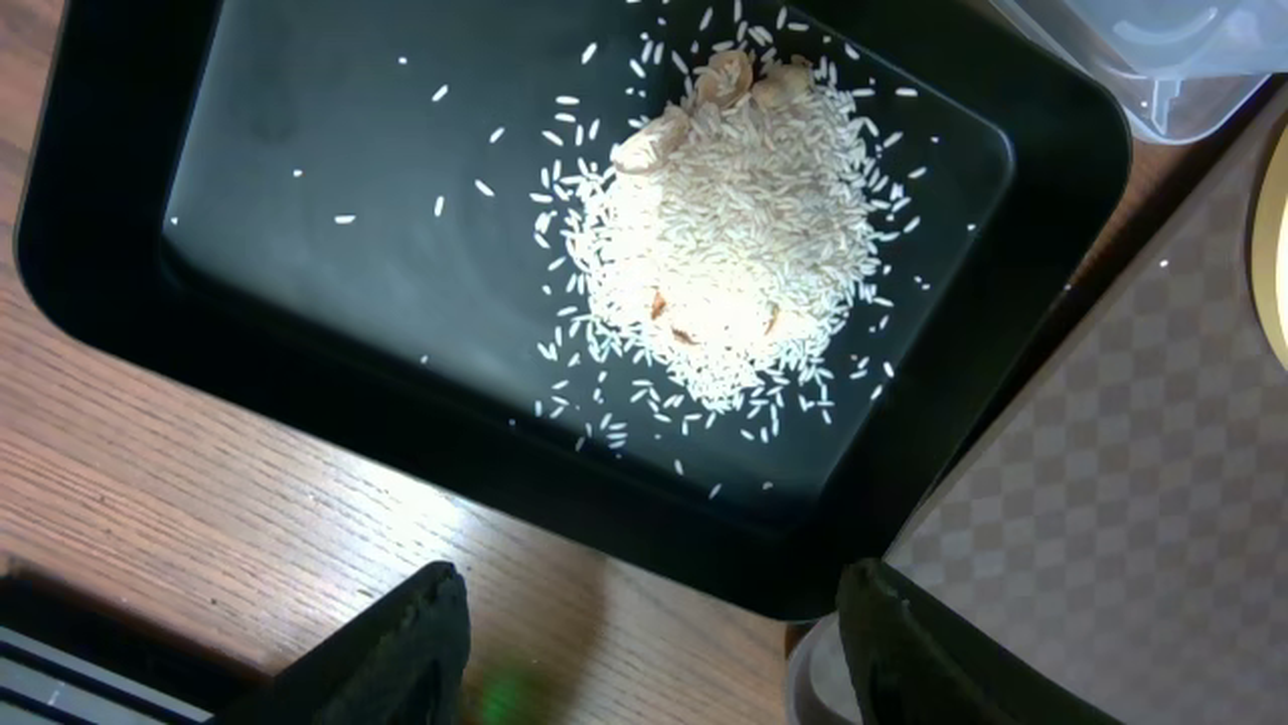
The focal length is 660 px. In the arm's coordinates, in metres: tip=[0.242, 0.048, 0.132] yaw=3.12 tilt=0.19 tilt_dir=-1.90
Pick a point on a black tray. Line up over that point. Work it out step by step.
Black tray: pixel (190, 262)
Spot straight below the gripper: (623, 351)
Gap right in the picture ≈ -0.145 m
Gap up in the picture ≈ 0.031 m
Picture right, in the arm's axes = (cos(yaw), sin(yaw)) = (cos(3.12), sin(3.12)) = (-1.000, 0.022)
Picture up, in the arm's axes = (-sin(yaw), cos(yaw)) = (-0.022, -1.000)
Move = gap right × picture right + gap up × picture up = -0.145 × (-1.000, 0.022) + 0.031 × (-0.022, -1.000) = (0.144, -0.034) m
New position = tip + move = (0.242, 0.048) + (0.144, -0.034) = (0.386, 0.014) m
Distance to move = √(0.144² + (-0.034)²) = 0.148 m
Lined up to begin with (within 0.02 m)? 0.148 ≥ 0.02, so no
